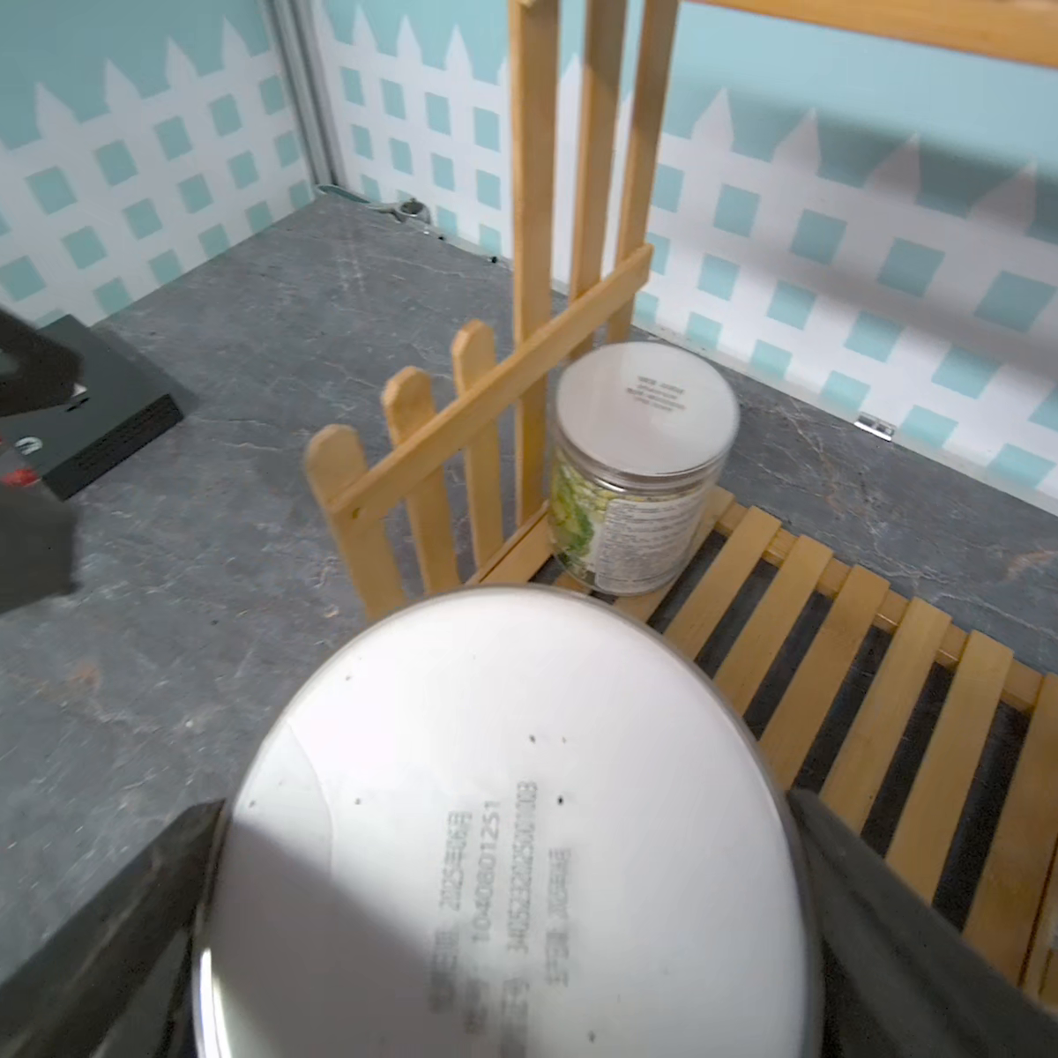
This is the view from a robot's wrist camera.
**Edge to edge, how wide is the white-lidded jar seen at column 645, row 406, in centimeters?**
Looks like 7.5 cm.

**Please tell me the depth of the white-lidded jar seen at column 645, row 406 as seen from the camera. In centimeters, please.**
Somewhere near 27.7 cm.

